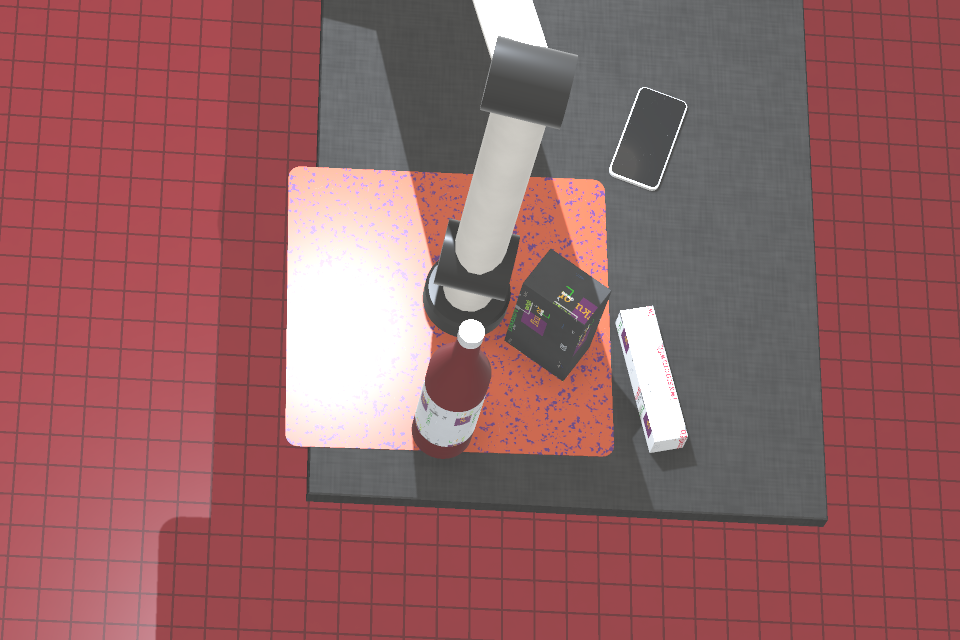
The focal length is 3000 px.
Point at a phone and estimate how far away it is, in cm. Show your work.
Position in the image: (648, 139)
Opposite edges: (624, 130), (672, 147)
Size in pixels = √((672 - 624)² + (147 - 130)²) = 51 px
Real size ≈ 6.7 cm
Distance from the camera = focal length × real size / size in pixels = 3000 × 6.7 / 51 = 394.1 cm
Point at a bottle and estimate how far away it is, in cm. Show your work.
Position in the image: (452, 394)
Opposite edges: (424, 380), (484, 397)
Size in pixels = √((484 - 424)² + (397 - 380)²) = 62 px
Real size ≈ 7.5 cm
Distance from the camera = focal length × real size / size in pixels = 3000 × 7.5 / 62 = 362.9 cm
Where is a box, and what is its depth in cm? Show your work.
Position in the image: (651, 379)
Opposite edges: (633, 309), (670, 449)
Size in pixels = √((670 - 633)² + (449 - 309)²) = 145 px
Real size ≈ 18.7 cm
Distance from the camera = focal length × real size / size in pixels = 3000 × 18.7 / 145 = 386.9 cm
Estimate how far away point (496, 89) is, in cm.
322.9
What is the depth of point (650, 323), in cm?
378.3
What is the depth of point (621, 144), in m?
3.92
